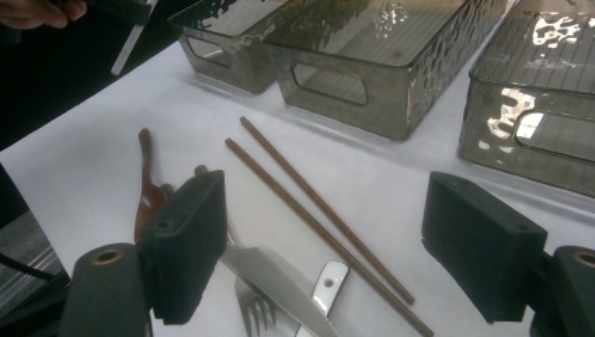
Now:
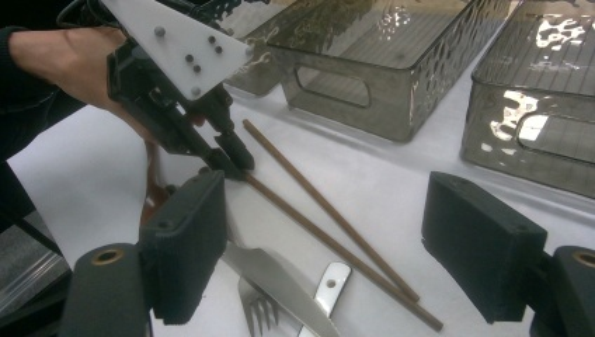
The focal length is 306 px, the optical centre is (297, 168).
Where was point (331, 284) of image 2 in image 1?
[329, 283]
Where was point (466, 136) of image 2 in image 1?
[464, 134]
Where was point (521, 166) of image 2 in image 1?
[518, 164]
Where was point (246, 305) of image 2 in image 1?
[243, 305]
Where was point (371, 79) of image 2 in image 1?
[368, 76]
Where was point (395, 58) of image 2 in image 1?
[392, 55]
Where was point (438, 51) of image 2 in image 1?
[435, 48]
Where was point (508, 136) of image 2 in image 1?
[506, 134]
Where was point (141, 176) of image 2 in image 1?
[136, 175]
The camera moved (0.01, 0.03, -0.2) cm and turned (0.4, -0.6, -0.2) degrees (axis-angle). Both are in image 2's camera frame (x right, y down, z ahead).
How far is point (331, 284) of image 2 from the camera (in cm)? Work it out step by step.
Same point in image 1: (329, 283)
Lens distortion: small
Corrected for the turn = (329, 283) rotated by (-0.4, 0.6, 0.2) degrees = (332, 286)
Parallax in y = 286 - 284 = 2 px, too small to triangulate
Estimated depth ≈ 20.1 cm
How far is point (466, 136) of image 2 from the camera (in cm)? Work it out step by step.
Same point in image 1: (464, 134)
Lens distortion: small
Corrected for the turn = (464, 134) rotated by (-0.4, 0.6, 0.2) degrees = (468, 137)
Parallax in x = 468 - 466 = 2 px, too small to triangulate
Estimated depth ≈ 22.8 cm
